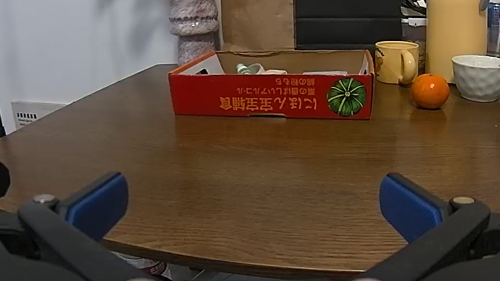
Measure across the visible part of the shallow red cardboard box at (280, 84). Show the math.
True size ≈ 32.5 cm
Opposite edges: (169, 84), (373, 84)
Size in pixels = 373 − 169 = 204 px
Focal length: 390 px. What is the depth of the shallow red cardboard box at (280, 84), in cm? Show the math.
Distance = focal length × true size ÷ size in pixels = 390 × 32.5 ÷ 204 = 62.1 cm
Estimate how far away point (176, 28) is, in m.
1.001
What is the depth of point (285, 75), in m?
0.584
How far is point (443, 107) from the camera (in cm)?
60.4
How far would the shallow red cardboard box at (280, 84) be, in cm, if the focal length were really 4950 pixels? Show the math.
Distance = focal length × true size ÷ size in pixels = 4950 × 32.5 ÷ 204 = 788.6 cm
